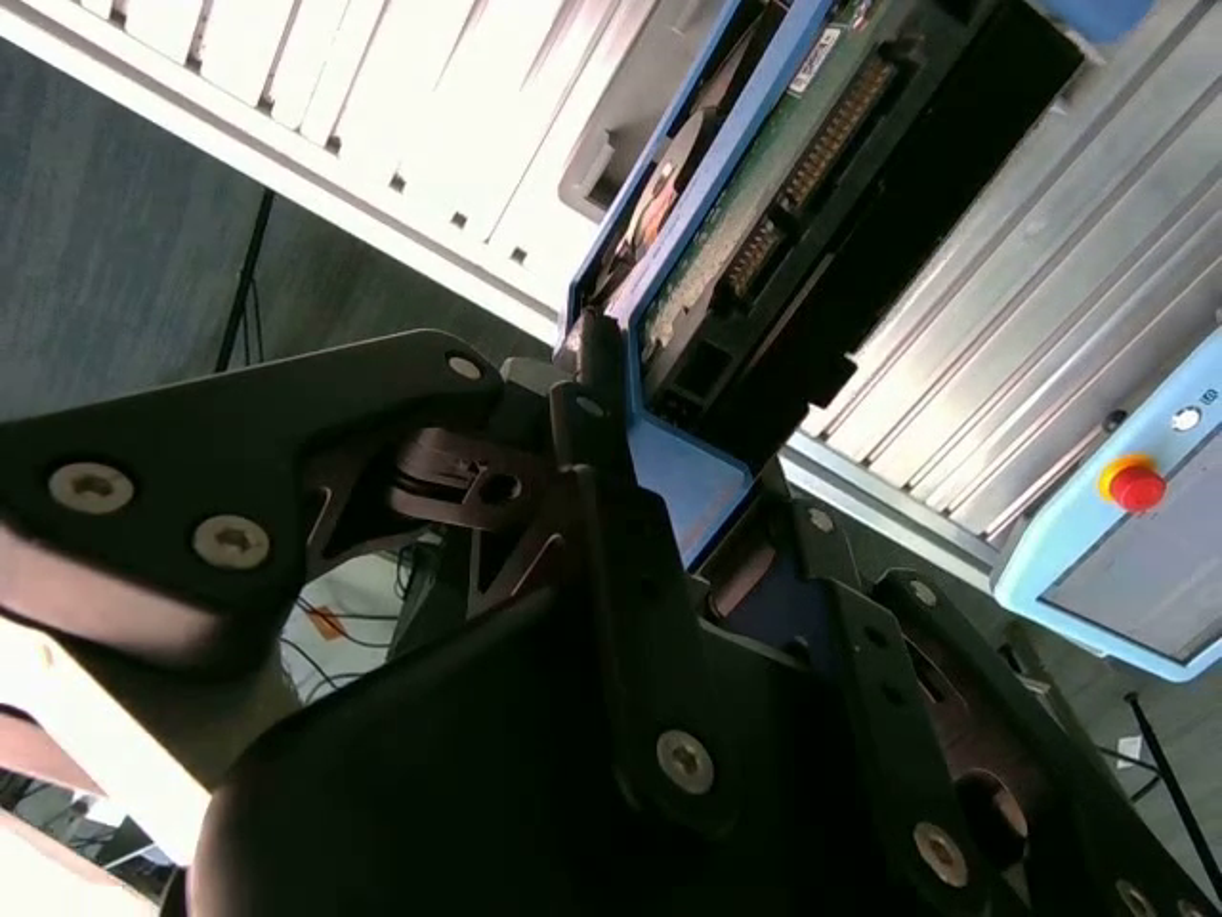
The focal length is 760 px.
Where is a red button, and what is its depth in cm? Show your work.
Pixel: (1127, 488)
Edge pixels: (1115, 459), (1146, 510)
Size in pixels = sqrt((1146 - 1115)^2 + (510 - 459)^2) = 60 px
Actual size: about 3.6 cm
Distance from the camera = focal length * actual size / size in pixels = 760 * 3.6 / 60 = 45.6 cm
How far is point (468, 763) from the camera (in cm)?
6.4
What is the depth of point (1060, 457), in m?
0.53
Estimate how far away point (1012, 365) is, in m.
0.49
